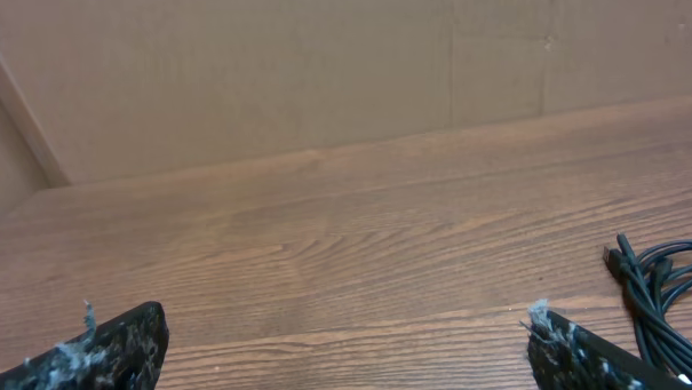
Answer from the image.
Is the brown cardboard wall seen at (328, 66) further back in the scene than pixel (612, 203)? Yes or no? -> Yes.
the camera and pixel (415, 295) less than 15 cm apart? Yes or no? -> No.
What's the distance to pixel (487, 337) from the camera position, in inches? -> 10.7 in.
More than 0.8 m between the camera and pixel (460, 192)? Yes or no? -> No.
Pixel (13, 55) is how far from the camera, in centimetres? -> 55.3 cm.
